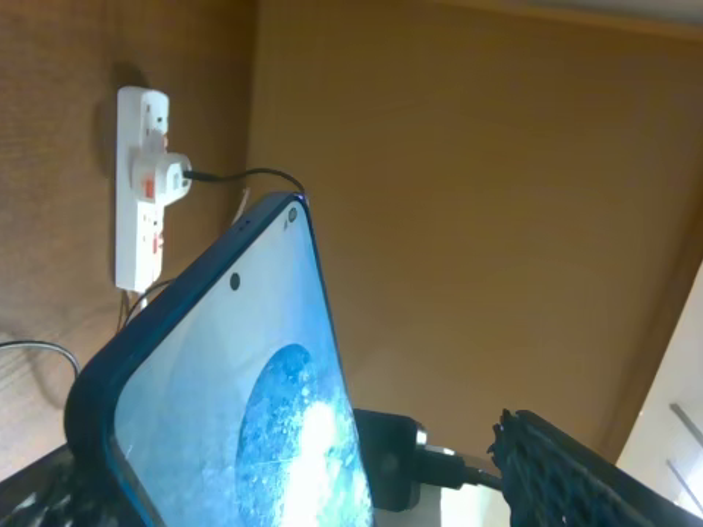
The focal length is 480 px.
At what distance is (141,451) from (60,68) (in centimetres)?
39.0

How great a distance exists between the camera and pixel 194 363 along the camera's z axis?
0.265 feet

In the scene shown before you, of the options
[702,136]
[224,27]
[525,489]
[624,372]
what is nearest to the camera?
[525,489]

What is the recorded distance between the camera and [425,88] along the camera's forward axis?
2.561 feet

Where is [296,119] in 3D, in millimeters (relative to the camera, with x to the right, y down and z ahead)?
(-96, -252, 829)

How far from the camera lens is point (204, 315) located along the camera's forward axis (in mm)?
84

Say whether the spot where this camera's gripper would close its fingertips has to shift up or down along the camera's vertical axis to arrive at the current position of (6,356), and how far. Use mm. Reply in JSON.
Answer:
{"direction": "down", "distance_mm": 38}

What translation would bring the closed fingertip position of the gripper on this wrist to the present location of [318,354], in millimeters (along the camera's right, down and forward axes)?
(-6, -7, 43)

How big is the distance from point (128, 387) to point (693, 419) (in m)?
3.369

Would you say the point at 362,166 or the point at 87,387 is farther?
the point at 362,166

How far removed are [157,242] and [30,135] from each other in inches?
7.44

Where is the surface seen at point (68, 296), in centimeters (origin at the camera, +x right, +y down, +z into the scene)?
(-25.5, 3.0, 41.9)

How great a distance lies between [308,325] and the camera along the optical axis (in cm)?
13.0

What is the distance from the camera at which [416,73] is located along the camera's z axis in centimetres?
77.6

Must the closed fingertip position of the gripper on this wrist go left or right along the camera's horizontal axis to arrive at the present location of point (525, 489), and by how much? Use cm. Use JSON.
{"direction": "right", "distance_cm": 3.6}

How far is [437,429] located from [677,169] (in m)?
0.633

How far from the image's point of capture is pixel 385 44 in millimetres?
770

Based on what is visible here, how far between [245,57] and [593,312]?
0.736 m

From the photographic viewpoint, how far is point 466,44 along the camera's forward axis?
0.752 m

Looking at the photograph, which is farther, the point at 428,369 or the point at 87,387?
the point at 428,369

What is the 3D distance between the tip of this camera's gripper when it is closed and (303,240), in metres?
0.050

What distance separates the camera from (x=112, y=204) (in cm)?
45.9

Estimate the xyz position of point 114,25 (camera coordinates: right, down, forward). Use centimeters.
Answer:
(-20.8, -20.9, 41.0)

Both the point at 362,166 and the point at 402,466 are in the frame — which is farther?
the point at 362,166

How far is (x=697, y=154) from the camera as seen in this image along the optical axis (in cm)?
75.6

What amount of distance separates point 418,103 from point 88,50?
0.527 metres

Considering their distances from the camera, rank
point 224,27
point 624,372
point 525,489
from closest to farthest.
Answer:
point 525,489
point 224,27
point 624,372
